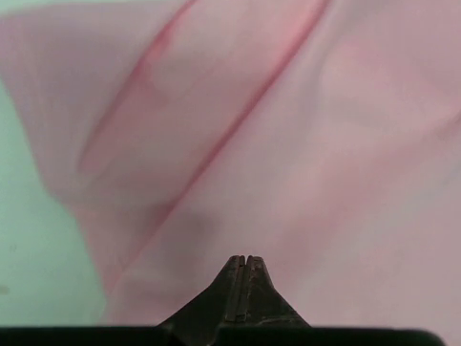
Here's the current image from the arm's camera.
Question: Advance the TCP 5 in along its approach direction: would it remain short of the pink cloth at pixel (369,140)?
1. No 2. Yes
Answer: 1

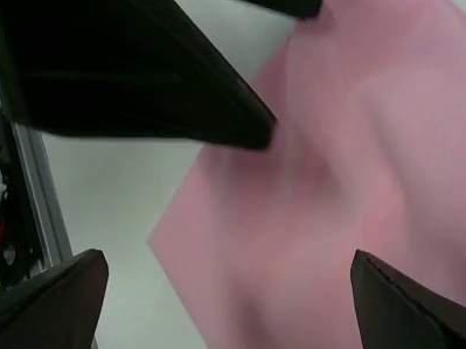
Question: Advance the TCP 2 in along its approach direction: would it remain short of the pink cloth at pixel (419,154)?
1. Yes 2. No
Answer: 1

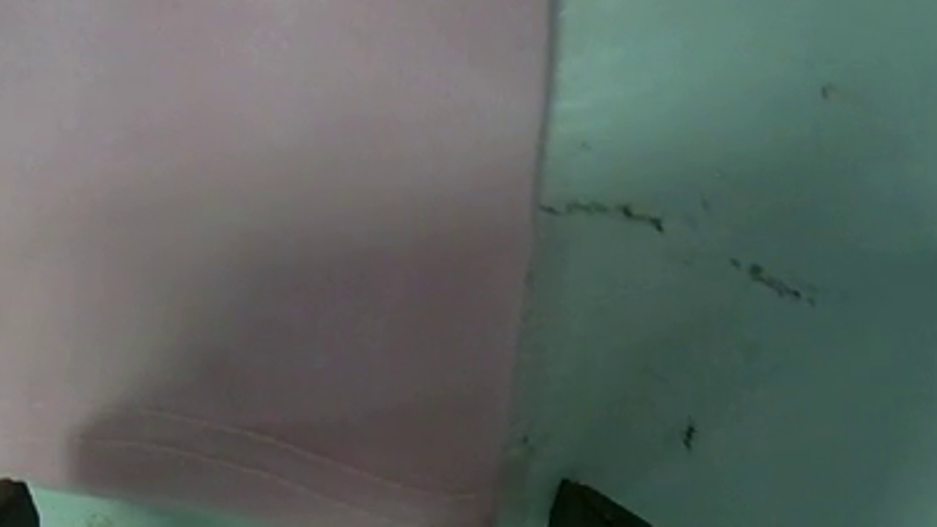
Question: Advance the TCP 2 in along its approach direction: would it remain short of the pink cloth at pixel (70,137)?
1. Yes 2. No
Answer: 2

